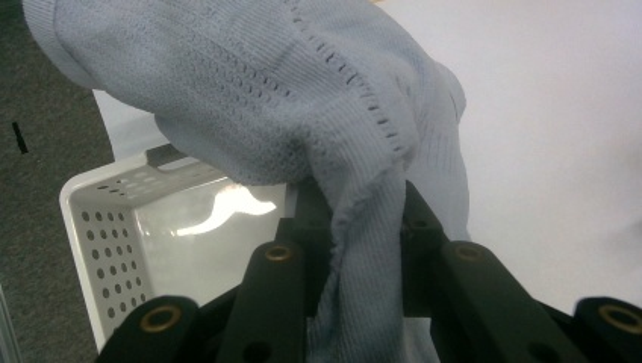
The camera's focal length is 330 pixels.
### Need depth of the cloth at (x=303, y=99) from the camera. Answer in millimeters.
88

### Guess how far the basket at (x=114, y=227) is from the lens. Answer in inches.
11.0

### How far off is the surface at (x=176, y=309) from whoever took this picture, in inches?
2.4

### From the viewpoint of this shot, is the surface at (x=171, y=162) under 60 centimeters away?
Yes.

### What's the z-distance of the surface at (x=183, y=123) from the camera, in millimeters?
101

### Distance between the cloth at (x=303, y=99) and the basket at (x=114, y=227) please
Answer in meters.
0.266

